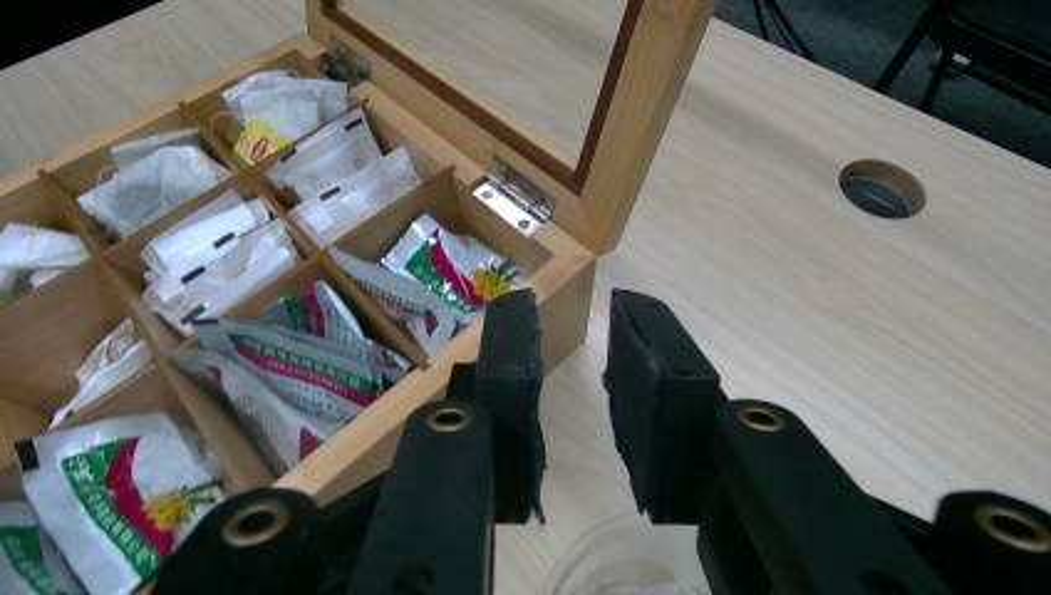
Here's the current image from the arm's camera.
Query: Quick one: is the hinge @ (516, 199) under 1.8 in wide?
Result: Yes.
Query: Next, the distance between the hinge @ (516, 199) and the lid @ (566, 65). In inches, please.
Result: 8.5 in.
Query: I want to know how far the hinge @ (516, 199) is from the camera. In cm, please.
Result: 23.6 cm.
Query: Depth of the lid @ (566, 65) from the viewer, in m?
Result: 0.404 m.
